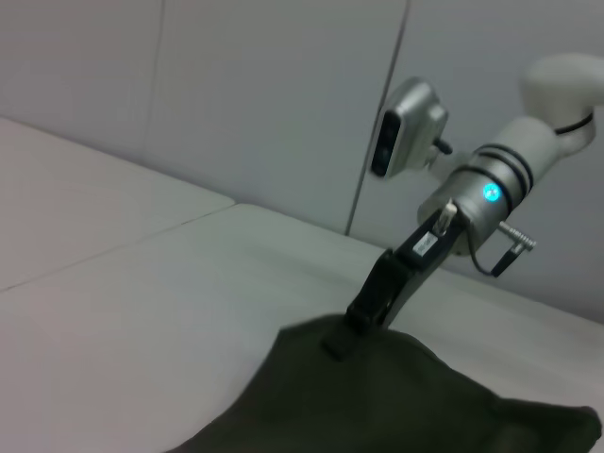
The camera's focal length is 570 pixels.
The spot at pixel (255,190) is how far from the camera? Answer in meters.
roughly 0.893 m
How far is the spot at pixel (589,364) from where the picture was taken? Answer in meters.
roughly 0.619 m
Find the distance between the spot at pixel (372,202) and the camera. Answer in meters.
roughly 0.838 m
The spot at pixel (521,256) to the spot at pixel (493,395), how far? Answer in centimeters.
roughly 35.2 cm
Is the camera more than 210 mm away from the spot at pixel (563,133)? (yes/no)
yes
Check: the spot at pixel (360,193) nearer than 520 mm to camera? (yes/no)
no
